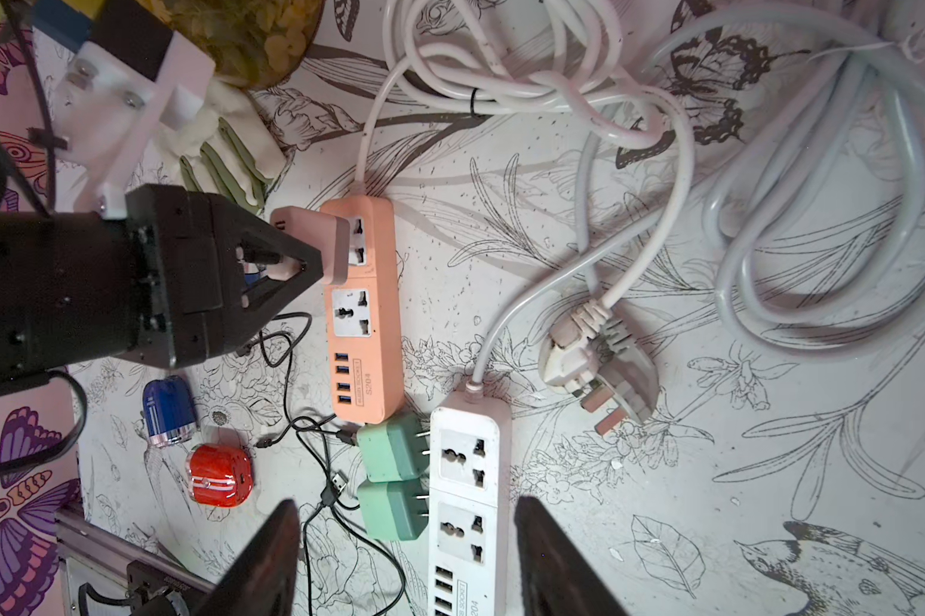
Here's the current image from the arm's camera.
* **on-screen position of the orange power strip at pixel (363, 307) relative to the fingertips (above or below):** above
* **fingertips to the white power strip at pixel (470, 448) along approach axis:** 13.4 cm
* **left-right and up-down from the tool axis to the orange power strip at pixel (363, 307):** left by 3.4 cm, down by 5.4 cm
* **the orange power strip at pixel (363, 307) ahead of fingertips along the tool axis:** 20.1 cm
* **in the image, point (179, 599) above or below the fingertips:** below
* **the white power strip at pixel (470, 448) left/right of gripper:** right
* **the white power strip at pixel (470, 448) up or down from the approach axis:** down
